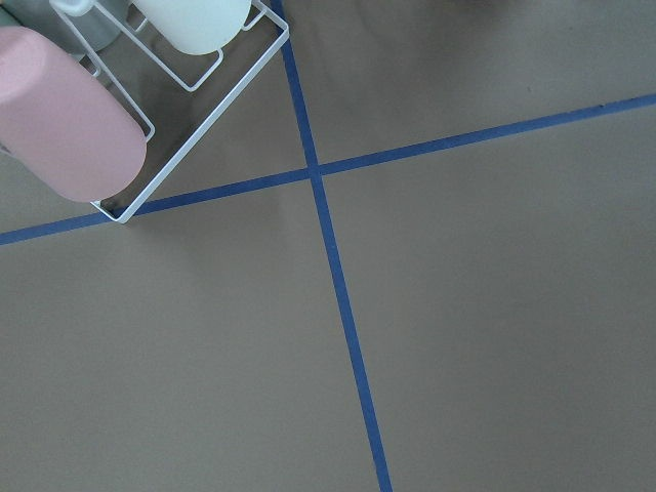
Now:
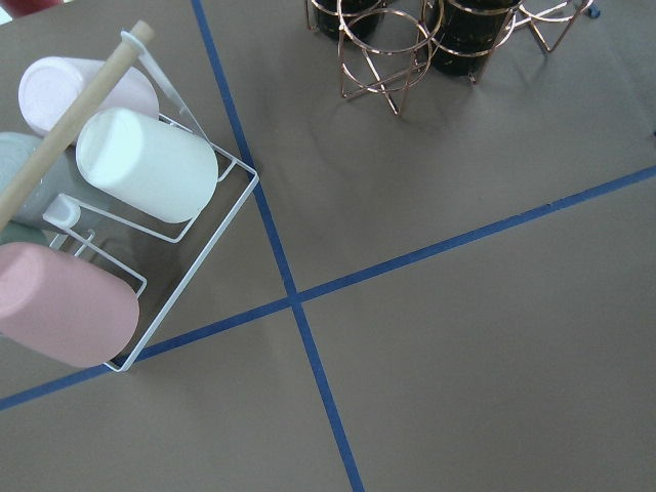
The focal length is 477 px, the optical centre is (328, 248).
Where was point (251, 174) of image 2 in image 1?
[280, 29]
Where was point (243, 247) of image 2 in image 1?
[264, 108]
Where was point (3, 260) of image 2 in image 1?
[0, 41]
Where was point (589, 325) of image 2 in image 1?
[623, 237]
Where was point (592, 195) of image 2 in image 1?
[649, 102]
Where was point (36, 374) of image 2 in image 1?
[25, 216]
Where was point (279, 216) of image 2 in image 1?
[307, 79]
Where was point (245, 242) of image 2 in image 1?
[267, 103]
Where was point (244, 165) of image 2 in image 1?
[274, 17]
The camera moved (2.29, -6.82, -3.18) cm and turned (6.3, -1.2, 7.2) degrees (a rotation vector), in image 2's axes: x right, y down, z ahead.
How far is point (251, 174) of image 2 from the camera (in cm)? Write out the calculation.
In image 1: (280, 29)
Lens distortion: small
Corrected for the turn = (280, 29) rotated by (-6.3, 1.2, -7.2) degrees = (269, 97)
Shift in y = 97 - 174 = -77 px
Pixels from centre = 97 - 248 = -151 px
Depth = (focal length * move down - pixels from centre * move ahead) / shift = (477 * (-6.82) - (-151) * (-3.18)) / (-77) = (-3253.14 - 480.18) / (-77) = -3733.32 / (-77) = 48.5 cm
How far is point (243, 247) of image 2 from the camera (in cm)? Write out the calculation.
In image 1: (264, 108)
Lens distortion: small
Corrected for the turn = (264, 108) rotated by (-6.3, 1.2, -7.2) degrees = (262, 172)
Shift in y = 172 - 247 = -75 px
Pixels from centre = 172 - 248 = -76 px
Depth = (focal length * move down - pixels from centre * move ahead) / shift = (477 * (-6.82) - (-76) * (-3.18)) / (-75) = (-3253.14 - 241.68) / (-75) = -3494.82 / (-75) = 46.6 cm
